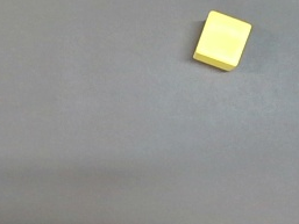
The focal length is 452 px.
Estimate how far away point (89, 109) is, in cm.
56.8
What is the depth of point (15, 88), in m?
0.566
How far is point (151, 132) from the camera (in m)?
0.569
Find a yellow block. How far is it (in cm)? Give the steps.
Location: (221, 39)
Endpoints: (213, 66), (231, 17)
Apparent size = sqrt((231 - 213)^2 + (66 - 17)^2) = 52 px
True size ≈ 5.7 cm
Depth = focal length * true size / apparent size = 452 * 5.7 / 52 = 49.5 cm
